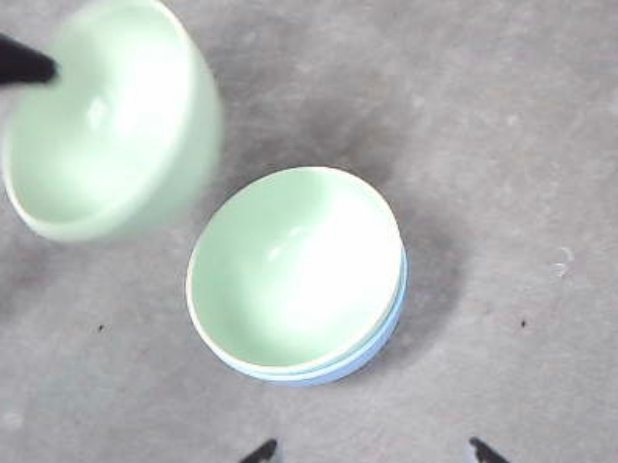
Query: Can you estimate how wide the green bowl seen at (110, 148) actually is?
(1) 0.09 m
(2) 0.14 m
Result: (2) 0.14 m
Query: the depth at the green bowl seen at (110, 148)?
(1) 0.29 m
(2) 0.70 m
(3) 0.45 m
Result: (3) 0.45 m
